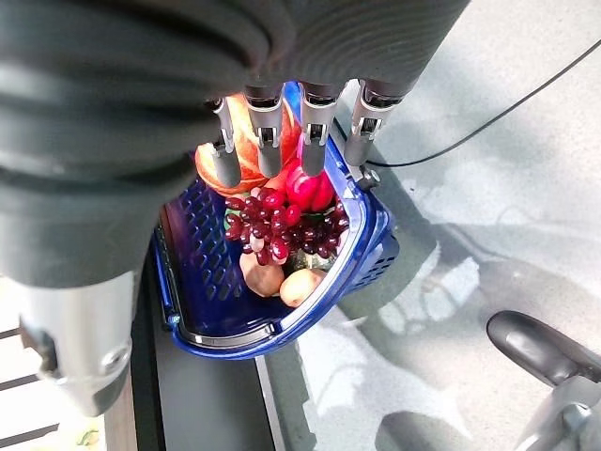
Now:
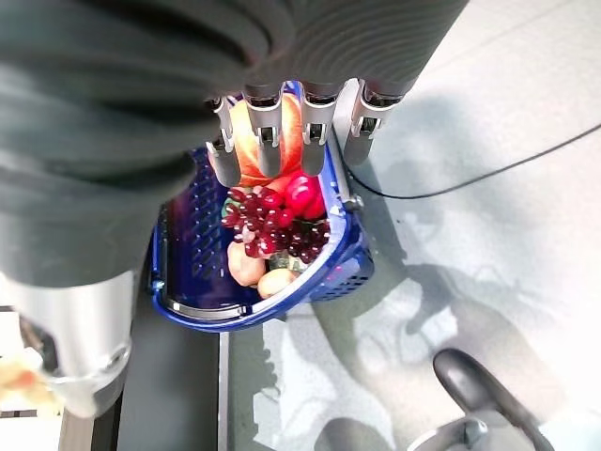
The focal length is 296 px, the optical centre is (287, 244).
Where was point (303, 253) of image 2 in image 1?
[320, 247]
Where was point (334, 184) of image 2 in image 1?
[341, 164]
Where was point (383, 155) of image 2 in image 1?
hidden
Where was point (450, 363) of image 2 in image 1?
[506, 327]
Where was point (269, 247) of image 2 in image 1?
[283, 250]
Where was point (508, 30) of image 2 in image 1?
out of view
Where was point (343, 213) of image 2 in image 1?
[358, 194]
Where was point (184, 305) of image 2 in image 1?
[207, 336]
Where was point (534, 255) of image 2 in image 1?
[572, 190]
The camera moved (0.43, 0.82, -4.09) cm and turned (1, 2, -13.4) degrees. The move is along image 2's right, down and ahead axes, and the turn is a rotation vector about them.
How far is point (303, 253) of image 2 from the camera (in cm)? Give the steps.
In image 1: (320, 247)
Lens distortion: small
Without the rotation = (320, 247) rotated by (-1, -2, 13.4) degrees = (307, 258)
Parallax in y = 258 − 253 = 5 px, too small to triangulate
Depth by eye ≈ 46.6 cm
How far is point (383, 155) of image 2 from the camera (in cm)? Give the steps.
In image 1: hidden, so can't triangulate
Depth by eye ≈ 67.5 cm
